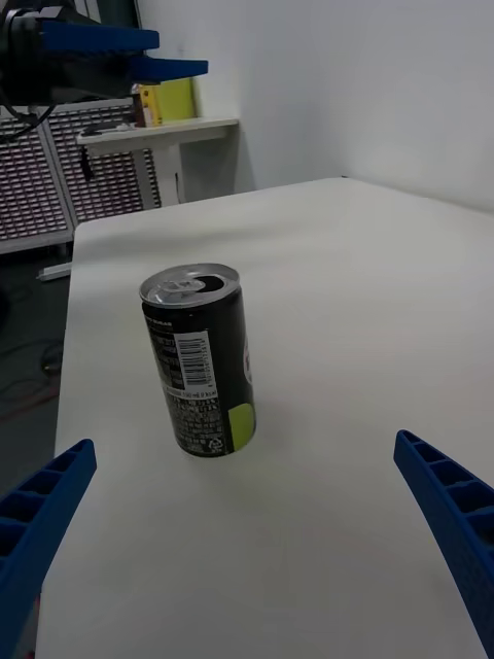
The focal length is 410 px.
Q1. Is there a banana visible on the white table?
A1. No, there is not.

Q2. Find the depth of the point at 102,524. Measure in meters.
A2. 0.207m

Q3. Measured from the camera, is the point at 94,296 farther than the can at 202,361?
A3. yes

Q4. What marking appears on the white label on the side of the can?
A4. The white label bears a barcode made of black vertical lines.

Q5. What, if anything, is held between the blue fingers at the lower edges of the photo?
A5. Nothing.

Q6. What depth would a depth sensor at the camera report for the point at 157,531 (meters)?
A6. 0.201m

